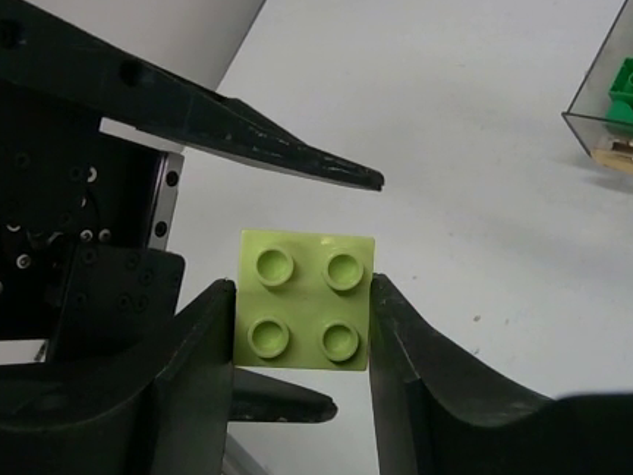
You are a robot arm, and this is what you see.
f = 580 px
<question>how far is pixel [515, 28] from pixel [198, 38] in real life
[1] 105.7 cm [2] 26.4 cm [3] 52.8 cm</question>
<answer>3</answer>
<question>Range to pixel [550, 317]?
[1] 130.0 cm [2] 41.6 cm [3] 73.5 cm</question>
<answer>2</answer>
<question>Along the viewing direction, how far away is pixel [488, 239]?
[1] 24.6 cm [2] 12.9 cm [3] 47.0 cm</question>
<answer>3</answer>
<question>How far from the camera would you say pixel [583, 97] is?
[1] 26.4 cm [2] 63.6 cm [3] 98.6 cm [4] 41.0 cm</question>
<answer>4</answer>
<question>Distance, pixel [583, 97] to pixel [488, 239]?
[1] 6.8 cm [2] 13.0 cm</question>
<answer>2</answer>
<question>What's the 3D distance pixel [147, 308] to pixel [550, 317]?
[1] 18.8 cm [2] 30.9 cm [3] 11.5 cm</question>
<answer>2</answer>
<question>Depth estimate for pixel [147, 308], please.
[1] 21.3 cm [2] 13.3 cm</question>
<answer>1</answer>
